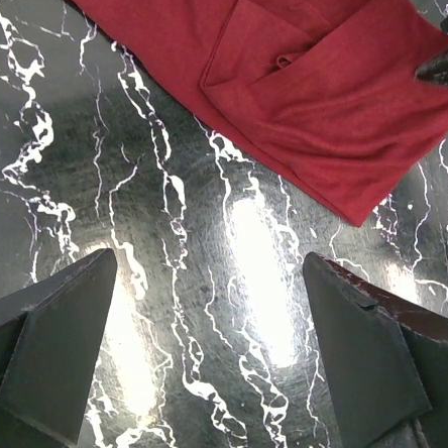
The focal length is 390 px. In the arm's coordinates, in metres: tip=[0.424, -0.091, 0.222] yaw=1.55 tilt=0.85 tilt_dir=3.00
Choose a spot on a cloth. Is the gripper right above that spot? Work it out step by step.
Cloth: pixel (295, 59)
Where the gripper would land: (178, 225)
Gap right in the image ≈ 0.096 m
Gap up in the image ≈ 0.147 m
Image right, in the arm's axes = (cos(yaw), sin(yaw)) = (cos(1.55), sin(1.55)) = (0.021, 1.000)
Image up, in the arm's axes = (-sin(yaw), cos(yaw)) = (-1.000, 0.021)
Move = gap right · image right + gap up · image up = 0.096 · (0.021, 1.000) + 0.147 · (-1.000, 0.021) = (-0.145, 0.099) m
Goal = tip + move = (0.424, -0.091) + (-0.145, 0.099) = (0.279, 0.008) m
Distance to move = √((-0.145)² + 0.099²) = 0.176 m
Lined up (within 0.02 m)? 0.176 ≥ 0.02, so no
